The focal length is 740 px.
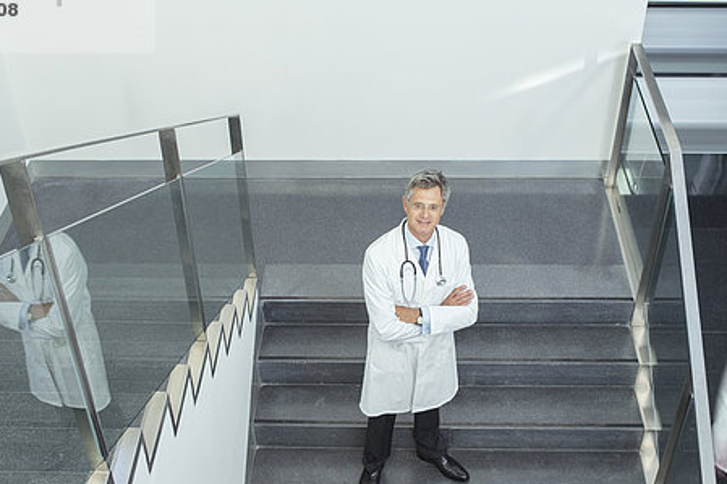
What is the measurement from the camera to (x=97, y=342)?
7.76 feet

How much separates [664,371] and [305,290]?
194 cm

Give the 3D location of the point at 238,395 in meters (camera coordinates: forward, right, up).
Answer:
(3.75, -0.63, -0.78)

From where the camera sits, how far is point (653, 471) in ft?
12.0

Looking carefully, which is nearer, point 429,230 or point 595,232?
point 429,230

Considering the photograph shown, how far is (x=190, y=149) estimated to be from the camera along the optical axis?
205 inches

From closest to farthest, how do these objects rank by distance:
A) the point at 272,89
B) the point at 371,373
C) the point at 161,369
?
1. the point at 161,369
2. the point at 371,373
3. the point at 272,89

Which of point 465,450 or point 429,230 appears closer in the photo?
point 429,230

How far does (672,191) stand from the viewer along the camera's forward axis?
3283 mm

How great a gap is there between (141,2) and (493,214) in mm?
2599

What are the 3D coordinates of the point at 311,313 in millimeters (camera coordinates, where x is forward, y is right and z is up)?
(4182, -292, -404)

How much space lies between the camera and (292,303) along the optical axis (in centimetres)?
416

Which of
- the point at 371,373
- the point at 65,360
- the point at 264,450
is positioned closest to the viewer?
the point at 65,360

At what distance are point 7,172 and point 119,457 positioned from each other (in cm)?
101

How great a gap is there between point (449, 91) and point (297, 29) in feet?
3.48

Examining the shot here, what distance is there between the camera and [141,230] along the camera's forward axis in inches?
104

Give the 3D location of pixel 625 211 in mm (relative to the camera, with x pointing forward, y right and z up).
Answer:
(4460, 1610, 189)

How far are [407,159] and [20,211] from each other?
3507 millimetres

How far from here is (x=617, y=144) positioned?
4.91m

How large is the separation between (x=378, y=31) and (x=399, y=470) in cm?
268

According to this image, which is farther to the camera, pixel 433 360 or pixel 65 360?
pixel 433 360

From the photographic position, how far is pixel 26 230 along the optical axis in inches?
77.0

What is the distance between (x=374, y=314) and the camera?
3149 millimetres
